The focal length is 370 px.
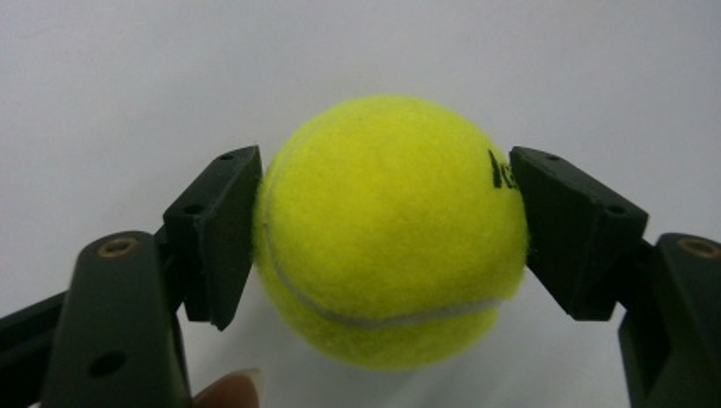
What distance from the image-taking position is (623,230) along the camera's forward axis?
2.84 inches

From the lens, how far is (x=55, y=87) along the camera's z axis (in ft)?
0.47

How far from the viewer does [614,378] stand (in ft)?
0.44

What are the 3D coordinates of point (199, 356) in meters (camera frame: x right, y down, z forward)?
(-0.055, 0.052, 0.126)

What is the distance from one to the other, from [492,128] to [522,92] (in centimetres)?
2.1

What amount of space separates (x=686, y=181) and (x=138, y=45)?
0.23m

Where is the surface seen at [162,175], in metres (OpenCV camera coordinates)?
(-0.074, -0.011, 0.137)

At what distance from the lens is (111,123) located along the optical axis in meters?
0.14

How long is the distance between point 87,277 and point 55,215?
94 mm

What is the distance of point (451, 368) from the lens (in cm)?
13.0

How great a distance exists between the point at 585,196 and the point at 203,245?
0.08 meters

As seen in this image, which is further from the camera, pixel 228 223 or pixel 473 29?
pixel 473 29

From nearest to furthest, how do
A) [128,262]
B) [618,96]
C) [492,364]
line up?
[128,262] < [492,364] < [618,96]

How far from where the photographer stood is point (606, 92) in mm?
154

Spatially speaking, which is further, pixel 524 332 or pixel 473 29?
pixel 473 29

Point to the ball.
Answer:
(391,230)

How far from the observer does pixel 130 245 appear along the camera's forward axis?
7.3cm

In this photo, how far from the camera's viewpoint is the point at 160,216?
5.29 inches
